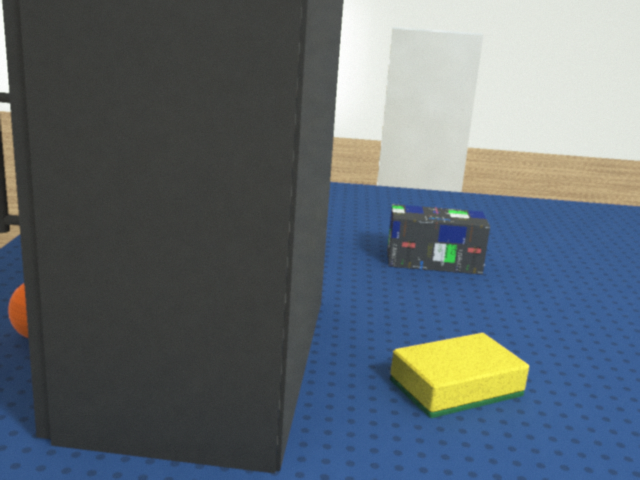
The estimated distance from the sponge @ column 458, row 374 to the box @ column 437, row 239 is 341mm.
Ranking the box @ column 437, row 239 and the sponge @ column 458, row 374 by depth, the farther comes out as the box.
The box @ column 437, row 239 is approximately 92mm in width.
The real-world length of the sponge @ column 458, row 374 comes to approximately 126mm.
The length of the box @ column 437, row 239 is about 133mm.
